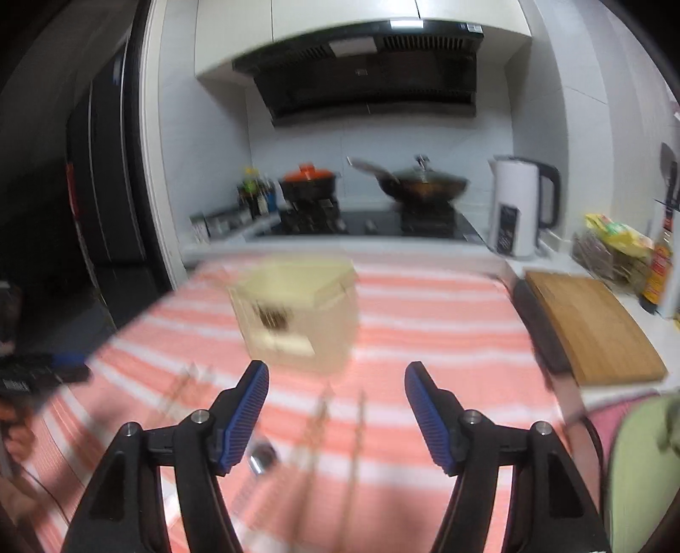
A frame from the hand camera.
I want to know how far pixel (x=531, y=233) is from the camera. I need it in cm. around 48.9 centimetres
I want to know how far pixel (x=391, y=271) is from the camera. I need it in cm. around 62.5 centimetres
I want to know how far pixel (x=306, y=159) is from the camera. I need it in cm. around 113.9 centimetres
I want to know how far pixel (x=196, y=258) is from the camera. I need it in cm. around 83.1 centimetres
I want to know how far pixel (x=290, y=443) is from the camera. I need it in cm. around 26.8 centimetres
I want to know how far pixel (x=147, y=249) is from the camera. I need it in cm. around 79.4 centimetres
